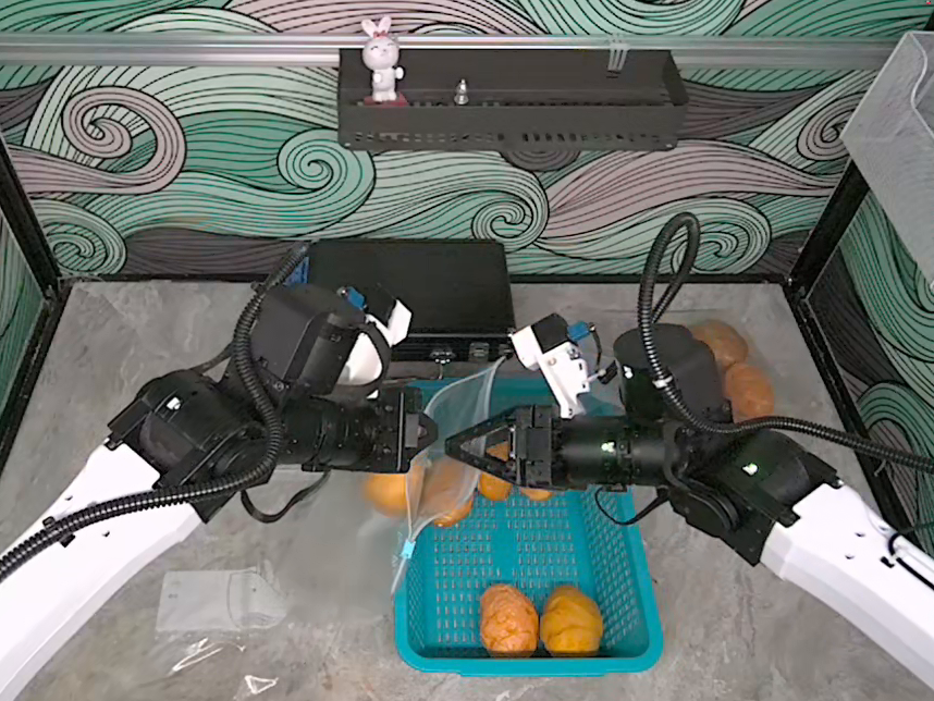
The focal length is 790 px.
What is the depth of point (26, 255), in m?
1.204
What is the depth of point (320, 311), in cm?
50.2
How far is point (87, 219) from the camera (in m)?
1.195
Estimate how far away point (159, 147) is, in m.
1.111
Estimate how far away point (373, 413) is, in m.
0.597
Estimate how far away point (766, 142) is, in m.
1.096
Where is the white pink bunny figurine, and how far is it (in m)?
(380, 51), 0.905 m
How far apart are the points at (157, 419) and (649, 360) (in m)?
0.328
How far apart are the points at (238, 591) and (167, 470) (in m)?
0.507
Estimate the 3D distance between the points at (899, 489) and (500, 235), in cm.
64.6
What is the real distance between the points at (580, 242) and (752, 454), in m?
0.723
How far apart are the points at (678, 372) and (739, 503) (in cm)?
9.4
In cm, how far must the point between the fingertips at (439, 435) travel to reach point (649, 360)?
20.6
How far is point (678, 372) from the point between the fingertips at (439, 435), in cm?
21.8
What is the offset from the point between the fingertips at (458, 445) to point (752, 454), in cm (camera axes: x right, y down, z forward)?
18.9, -1.4, -16.0
